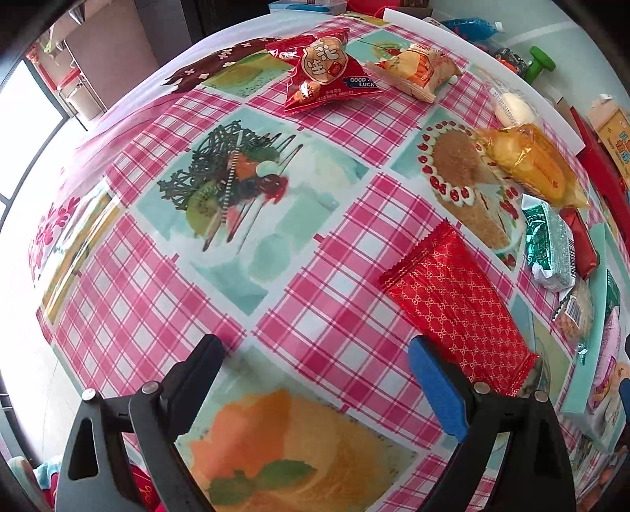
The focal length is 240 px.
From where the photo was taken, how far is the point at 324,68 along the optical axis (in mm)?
122

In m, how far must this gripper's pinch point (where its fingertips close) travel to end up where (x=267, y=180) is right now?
0.093

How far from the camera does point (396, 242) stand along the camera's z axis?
5.04 inches

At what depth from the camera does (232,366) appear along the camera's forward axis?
0.111 metres

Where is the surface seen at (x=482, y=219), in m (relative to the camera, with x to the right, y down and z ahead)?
(0.116, -0.036, 0.135)

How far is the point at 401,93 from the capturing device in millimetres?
165

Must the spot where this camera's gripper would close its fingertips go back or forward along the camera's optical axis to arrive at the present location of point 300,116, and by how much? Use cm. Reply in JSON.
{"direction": "forward", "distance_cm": 2.1}

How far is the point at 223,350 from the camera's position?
113 millimetres

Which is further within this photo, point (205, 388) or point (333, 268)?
point (333, 268)

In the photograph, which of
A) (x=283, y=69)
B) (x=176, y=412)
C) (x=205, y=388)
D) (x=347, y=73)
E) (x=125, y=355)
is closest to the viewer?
(x=176, y=412)

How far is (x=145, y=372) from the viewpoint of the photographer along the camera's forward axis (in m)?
0.107

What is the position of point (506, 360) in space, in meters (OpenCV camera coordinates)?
(0.121, 0.056, 0.109)

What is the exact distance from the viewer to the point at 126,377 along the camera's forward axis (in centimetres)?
10.5

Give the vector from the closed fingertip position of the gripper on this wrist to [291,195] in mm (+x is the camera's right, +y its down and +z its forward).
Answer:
(-13, -78, 4)

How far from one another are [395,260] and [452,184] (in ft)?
0.250

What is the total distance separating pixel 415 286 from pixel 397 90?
0.590 ft

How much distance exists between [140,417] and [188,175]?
0.144 meters

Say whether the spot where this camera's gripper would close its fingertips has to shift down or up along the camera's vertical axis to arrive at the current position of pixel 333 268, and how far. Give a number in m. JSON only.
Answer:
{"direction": "up", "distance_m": 0.036}

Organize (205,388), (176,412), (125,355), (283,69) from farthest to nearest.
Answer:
1. (283,69)
2. (125,355)
3. (205,388)
4. (176,412)

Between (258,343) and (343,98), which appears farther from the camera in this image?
(343,98)

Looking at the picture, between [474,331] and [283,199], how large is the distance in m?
0.135

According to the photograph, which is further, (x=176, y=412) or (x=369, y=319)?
(x=369, y=319)

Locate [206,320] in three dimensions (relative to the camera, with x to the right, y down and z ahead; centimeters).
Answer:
(-5.7, 2.6, 11.7)

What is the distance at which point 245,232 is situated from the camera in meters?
0.129

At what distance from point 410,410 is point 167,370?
0.134m

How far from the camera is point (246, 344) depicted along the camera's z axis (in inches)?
4.52

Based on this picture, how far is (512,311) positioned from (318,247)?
137 mm
